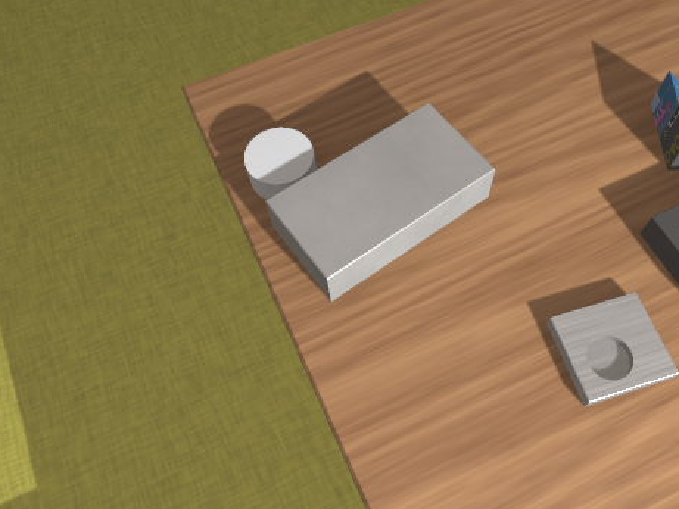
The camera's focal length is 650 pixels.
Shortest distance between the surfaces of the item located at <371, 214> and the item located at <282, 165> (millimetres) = 8
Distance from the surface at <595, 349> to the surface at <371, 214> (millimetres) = 166
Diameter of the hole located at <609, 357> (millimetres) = 29
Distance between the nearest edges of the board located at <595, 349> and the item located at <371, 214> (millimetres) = 96
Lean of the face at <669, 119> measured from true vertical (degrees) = 0
